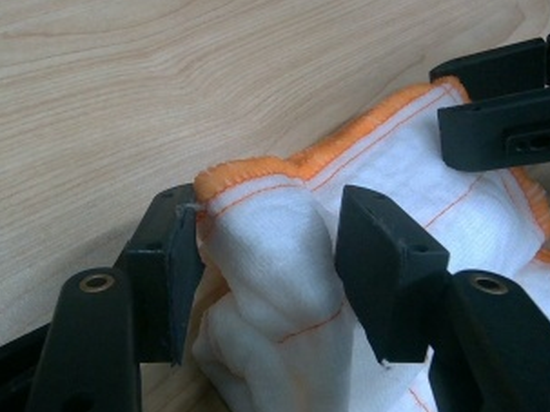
<question>what depth is point [149, 300] at</question>
<answer>That's 71 mm.</answer>
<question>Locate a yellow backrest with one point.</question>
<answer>I can't see the yellow backrest here.</answer>
<question>Where in the image can you see the cloth?</question>
<answer>[275, 260]</answer>
<question>What's the distance to point [40, 249] from the camera position?</question>
<answer>Maybe 114 mm.</answer>
